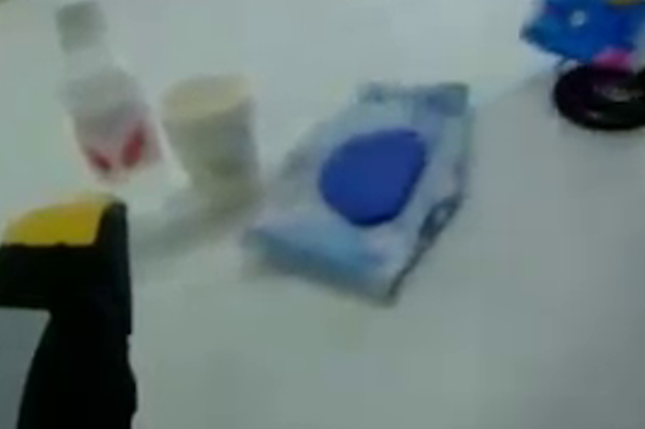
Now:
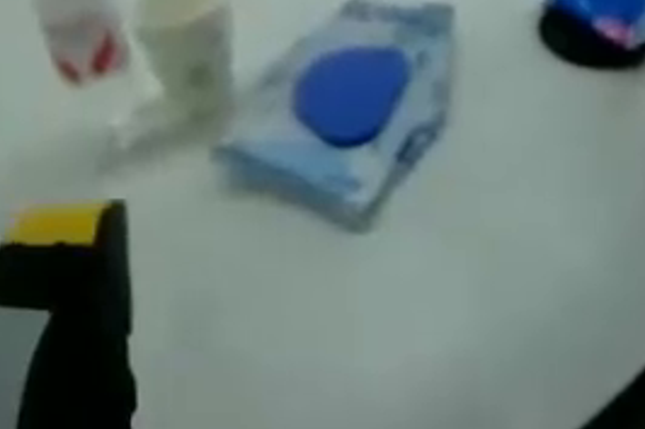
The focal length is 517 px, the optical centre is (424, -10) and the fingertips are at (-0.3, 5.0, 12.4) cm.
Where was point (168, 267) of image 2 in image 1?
[199, 344]
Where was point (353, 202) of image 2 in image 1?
[379, 278]
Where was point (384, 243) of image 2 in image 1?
[410, 314]
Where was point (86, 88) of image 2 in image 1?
[117, 178]
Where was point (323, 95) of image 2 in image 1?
[346, 178]
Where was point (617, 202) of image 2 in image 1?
[630, 258]
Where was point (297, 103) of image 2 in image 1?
[322, 186]
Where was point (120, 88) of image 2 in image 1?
[150, 178]
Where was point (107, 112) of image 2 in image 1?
[139, 201]
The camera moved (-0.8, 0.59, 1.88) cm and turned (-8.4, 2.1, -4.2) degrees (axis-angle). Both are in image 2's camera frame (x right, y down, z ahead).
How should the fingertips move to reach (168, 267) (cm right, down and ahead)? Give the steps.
Match in image 1: (199, 344)
Lens distortion: too large to triangulate
Depth ≈ 22.7 cm
Right of the camera ≈ -14.0 cm
Down from the camera ≈ 15.2 cm
From the fingertips = (right, down, depth) - fingertips = (-14.0, 15.2, 22.7) - (-0.3, 5.0, 12.4) = (-13.7, 10.2, 10.3) cm
Between the fingers? no
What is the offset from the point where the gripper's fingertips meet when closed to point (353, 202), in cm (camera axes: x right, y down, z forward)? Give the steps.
Match in image 1: (379, 278)
Lens distortion: too large to triangulate
Depth ≈ 27.1 cm
Right of the camera ≈ -4.0 cm
Down from the camera ≈ 11.9 cm
From the fingertips = (right, down, depth) - fingertips = (-4.0, 11.9, 27.1) - (-0.3, 5.0, 12.4) = (-3.7, 6.9, 14.7) cm
Between the fingers? no
